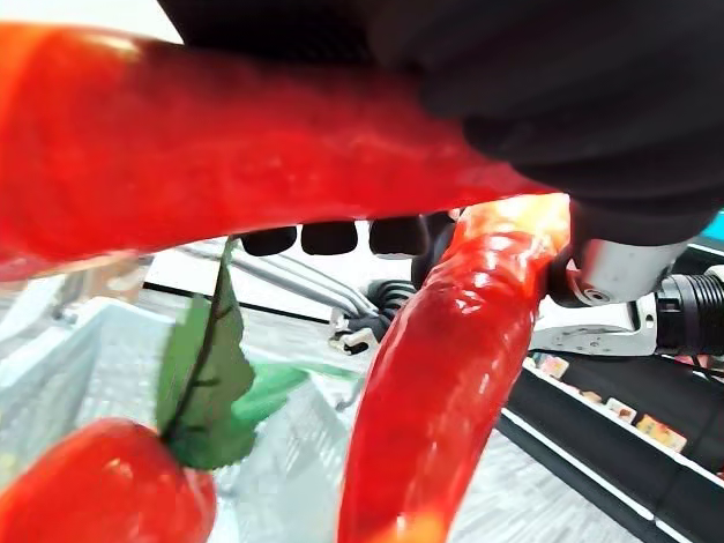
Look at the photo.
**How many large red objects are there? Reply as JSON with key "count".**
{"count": 3}

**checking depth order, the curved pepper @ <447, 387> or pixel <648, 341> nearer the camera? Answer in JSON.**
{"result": "curved pepper @ <447, 387>"}

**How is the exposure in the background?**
Very bright, partly overexposed

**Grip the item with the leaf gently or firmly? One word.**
Gently

